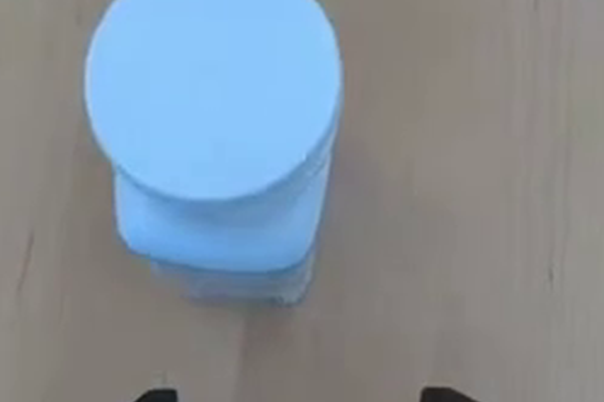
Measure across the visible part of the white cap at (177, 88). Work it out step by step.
Real span ≈ 3.8 cm
Edges: (91, 116), (336, 39)
Apparent span = √((336 − 91)² + (116 − 39)²) = 257 px
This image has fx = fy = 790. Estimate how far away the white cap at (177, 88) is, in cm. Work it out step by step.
Distance from the camera = focal length × real span / apparent span = 790 × 3.8 / 257 = 11.7 cm
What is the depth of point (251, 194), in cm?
11.3
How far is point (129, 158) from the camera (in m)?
0.115
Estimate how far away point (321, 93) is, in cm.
11.3
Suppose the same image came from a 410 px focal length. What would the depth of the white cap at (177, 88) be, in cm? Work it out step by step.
Distance from the camera = focal length × real span / apparent span = 410 × 3.8 / 257 = 6.1 cm
